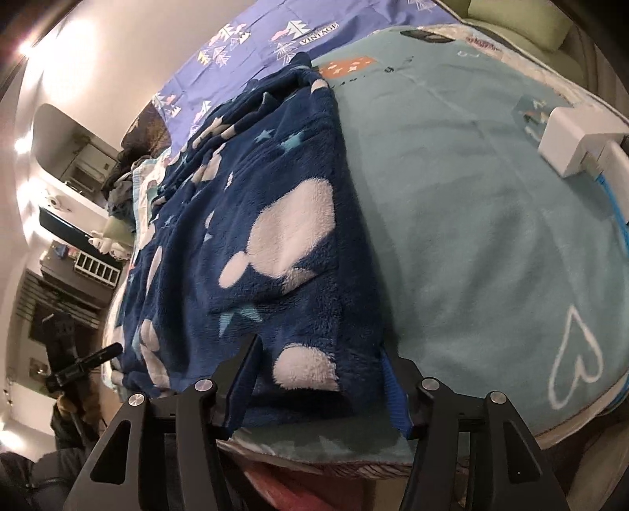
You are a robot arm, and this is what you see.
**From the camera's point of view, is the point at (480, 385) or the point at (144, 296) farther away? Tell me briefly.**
My answer is the point at (144, 296).

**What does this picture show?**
The picture shows a black gripper with blue pads positioned at a fuzzy navy patterned fabric item lying on a bed.

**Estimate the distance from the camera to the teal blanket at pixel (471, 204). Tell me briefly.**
About 10.4 centimetres from the camera.

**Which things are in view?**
In view are a fuzzy navy fabric item, teal and purple bedding, a green cushion, black gripper fingers, a white device, and part of a person.

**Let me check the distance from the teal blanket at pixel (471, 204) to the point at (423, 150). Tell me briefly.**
Roughly 5.2 centimetres.

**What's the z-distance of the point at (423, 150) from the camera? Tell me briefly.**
The depth is 13.0 centimetres.

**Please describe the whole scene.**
A wide-angle view shows a fuzzy navy item with white and light blue patterns lying on bedding that is partly teal and partly purple. Two black gripper fingers with blue inner pads extend in from the bottom edge, and a white device with a blue strip is at the right. A brightly lit room appears at the left, where part of a person and another black device can be seen.

